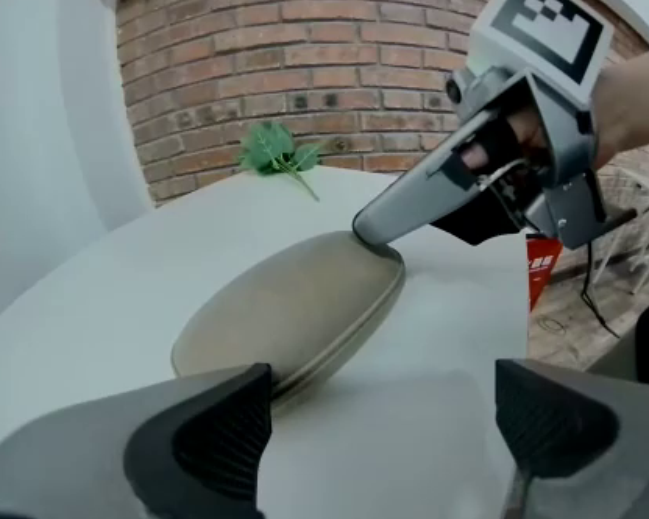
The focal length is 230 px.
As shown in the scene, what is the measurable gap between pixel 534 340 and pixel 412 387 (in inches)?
49.54

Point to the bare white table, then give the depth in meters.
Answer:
(436, 332), 0.149 meters

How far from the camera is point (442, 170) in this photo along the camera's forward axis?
0.321ft

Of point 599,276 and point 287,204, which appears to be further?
point 599,276

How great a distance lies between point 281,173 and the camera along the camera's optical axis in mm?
516

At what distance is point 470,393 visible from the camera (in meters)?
0.110

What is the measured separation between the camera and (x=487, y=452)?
0.269 feet

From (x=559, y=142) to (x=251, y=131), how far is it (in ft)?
1.680

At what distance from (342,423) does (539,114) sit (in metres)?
0.185

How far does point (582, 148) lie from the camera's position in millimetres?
59

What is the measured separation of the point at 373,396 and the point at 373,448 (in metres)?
0.029

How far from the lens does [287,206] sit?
1.193ft

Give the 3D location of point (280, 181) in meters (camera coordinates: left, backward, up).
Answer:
(0.093, -0.471, 0.155)

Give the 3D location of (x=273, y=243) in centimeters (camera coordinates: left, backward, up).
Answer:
(5.9, -28.1, 1.8)

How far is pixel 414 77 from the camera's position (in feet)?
1.631

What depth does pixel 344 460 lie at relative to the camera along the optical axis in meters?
0.101

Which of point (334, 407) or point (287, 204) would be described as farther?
point (287, 204)

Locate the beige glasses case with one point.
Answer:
(286, 317)

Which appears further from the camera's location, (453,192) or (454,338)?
(454,338)
